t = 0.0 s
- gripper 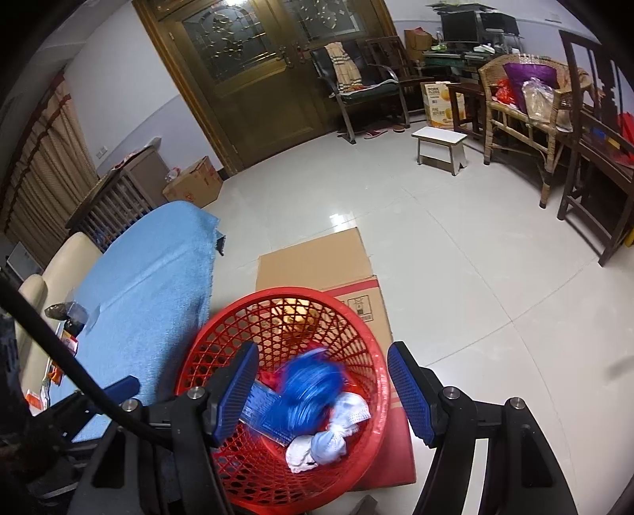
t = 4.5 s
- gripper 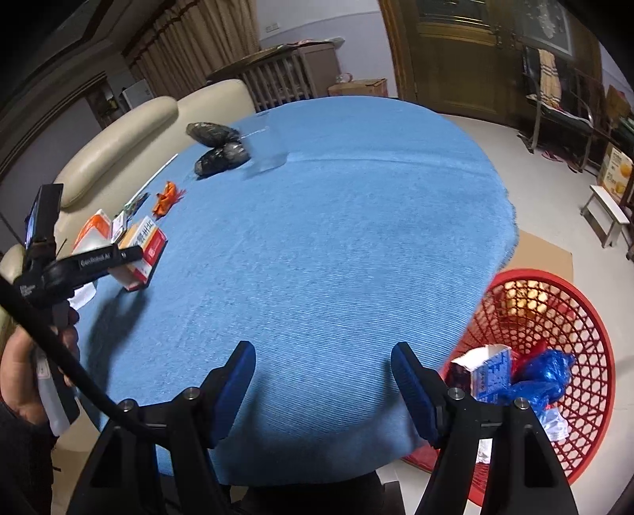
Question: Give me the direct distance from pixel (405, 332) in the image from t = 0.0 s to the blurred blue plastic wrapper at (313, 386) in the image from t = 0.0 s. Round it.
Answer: I get 61 centimetres.

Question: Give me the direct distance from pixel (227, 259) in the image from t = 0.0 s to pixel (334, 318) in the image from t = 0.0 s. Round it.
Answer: Roughly 129 centimetres in a straight line.

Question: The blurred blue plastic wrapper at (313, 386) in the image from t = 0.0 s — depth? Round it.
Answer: 24 centimetres, roughly.

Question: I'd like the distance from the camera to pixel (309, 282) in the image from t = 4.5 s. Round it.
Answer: Its depth is about 19 centimetres.

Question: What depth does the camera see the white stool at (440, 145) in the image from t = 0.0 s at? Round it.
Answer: 112 centimetres or so.

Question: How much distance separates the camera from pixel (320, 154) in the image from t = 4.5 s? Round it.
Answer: Around 32 centimetres.

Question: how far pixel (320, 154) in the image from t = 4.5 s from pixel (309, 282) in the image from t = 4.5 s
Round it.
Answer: I'd say 22 centimetres.

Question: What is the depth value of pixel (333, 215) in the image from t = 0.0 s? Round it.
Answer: 130 centimetres or so.

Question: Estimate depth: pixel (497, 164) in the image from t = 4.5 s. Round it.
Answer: Depth: 116 centimetres.

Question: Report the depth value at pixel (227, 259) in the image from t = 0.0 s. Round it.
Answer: Somewhere near 139 centimetres.

